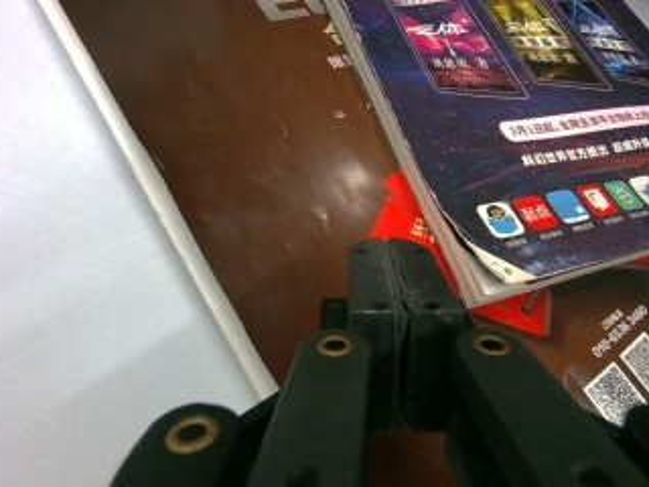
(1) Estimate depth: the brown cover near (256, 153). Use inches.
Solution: 5.4 inches.
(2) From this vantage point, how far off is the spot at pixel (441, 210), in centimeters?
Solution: 12.8 centimeters.
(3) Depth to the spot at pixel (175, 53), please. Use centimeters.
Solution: 14.9 centimeters.
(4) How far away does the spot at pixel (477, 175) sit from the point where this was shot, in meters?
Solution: 0.137 meters.
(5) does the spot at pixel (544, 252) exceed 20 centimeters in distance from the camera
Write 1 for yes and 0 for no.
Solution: 0
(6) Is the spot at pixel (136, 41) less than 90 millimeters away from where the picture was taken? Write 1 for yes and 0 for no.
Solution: 0
